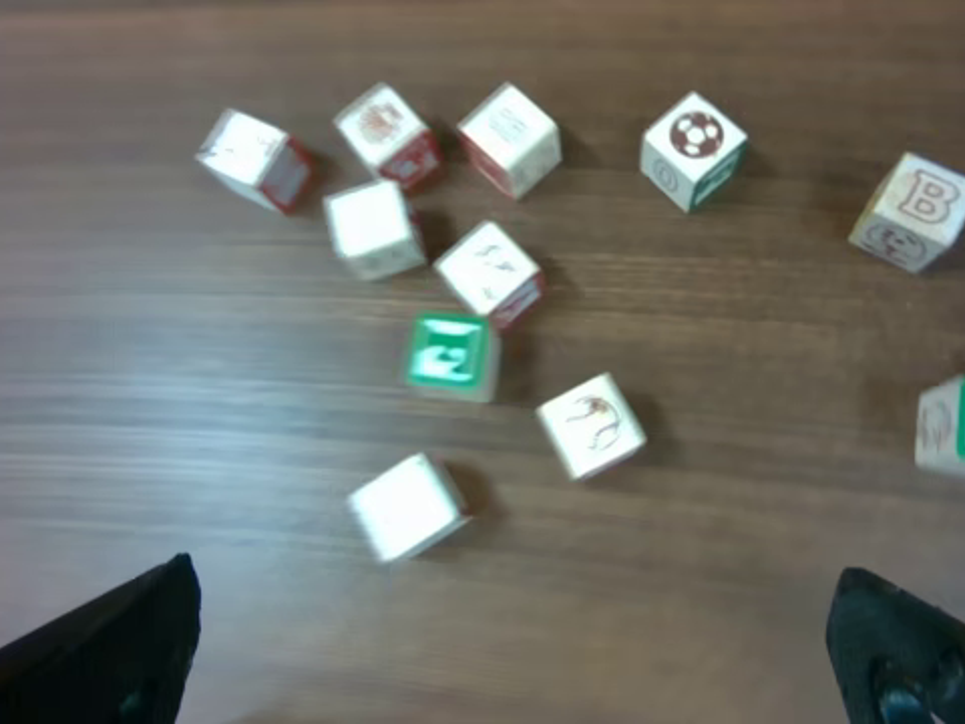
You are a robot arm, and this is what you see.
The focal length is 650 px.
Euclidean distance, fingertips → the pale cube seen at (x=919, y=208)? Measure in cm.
24.1 cm
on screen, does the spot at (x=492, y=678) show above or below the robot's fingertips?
Below
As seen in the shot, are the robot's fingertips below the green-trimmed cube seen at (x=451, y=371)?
Yes
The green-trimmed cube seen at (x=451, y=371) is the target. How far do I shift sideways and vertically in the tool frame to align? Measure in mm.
26 mm left / 40 mm down
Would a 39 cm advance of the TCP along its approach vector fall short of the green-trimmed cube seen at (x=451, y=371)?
No
